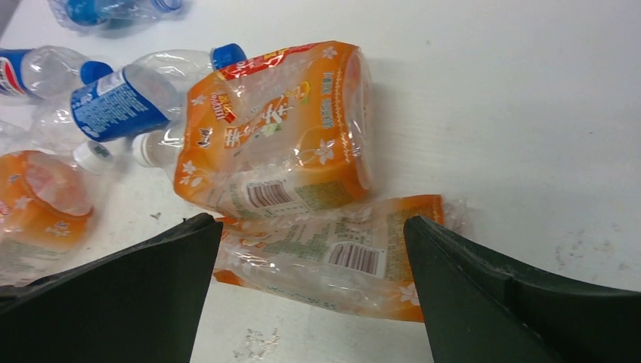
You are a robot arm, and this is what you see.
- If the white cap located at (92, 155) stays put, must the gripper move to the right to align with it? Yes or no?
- No
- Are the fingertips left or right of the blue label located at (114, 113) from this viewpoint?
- Right
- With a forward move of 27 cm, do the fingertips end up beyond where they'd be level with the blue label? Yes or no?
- Yes
